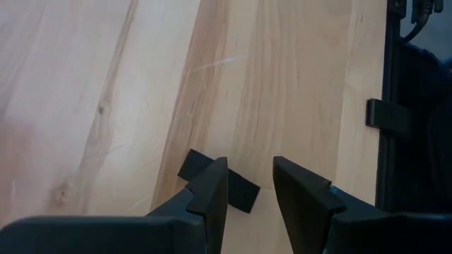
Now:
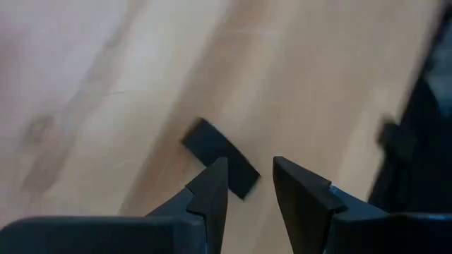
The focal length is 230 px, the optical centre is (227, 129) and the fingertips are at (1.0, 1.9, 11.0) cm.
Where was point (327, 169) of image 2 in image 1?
[324, 173]
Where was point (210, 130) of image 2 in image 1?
[199, 157]
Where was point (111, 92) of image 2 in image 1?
[110, 149]
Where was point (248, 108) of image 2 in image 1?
[232, 130]
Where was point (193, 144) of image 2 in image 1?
[188, 175]
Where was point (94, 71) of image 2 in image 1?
[93, 136]
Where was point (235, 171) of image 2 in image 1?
[235, 188]
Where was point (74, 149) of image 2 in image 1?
[91, 204]
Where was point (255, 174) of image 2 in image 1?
[255, 189]
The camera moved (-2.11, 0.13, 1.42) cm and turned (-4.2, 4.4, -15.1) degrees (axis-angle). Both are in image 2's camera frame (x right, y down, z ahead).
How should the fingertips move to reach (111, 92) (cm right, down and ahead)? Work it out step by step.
In image 1: (110, 149)
Lens distortion: small
With the camera's turn undone = (110, 149) rotated by (4.2, -4.4, 15.1) degrees = (88, 98)
Parallax in x = 88 − 111 = -23 px
Pixels from centre = 88 − 227 = -139 px
Depth = (focal length × move right − pixels from centre × move ahead) / parallax = (230 × (-2.11) − (-139) × 1.42) / (-23) = (-485.3 − (-197.38)) / (-23) = -287.92 / (-23) = 12.5 cm
Right of the camera = (x − centre x) × depth / focal length = (111 − 227) × 12.5 / 230 = -6.3 cm
Down from the camera = (y − centre y) × depth / focal length = (92 − 129) × 12.5 / 230 = -2.0 cm
From the fingertips = (right, down, depth) − fingertips = (-6.3, -2.0, 12.5) − (1.0, 1.9, 11.0) = (-7.3, -3.9, 1.5) cm
Between the fingers? no
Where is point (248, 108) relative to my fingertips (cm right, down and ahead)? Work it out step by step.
In image 1: (232, 130)
Lens distortion: small
With the camera's turn undone = (232, 130) rotated by (4.2, -4.4, 15.1) degrees = (216, 112)
Parallax in x = 216 − 248 = -32 px
Pixels from centre = 216 − 227 = -11 px
Depth = (focal length × move right − pixels from centre × move ahead) / parallax = (230 × (-2.11) − (-11) × 1.42) / (-32) = (-485.3 − (-15.62)) / (-32) = -469.68 / (-32) = 14.7 cm
Right of the camera = (x − centre x) × depth / focal length = (248 − 227) × 14.7 / 230 = 1.3 cm
Down from the camera = (y − centre y) × depth / focal length = (108 − 129) × 14.7 / 230 = -1.3 cm
From the fingertips = (right, down, depth) − fingertips = (1.3, -1.3, 14.7) − (1.0, 1.9, 11.0) = (0.3, -3.2, 3.7) cm
Between the fingers? no
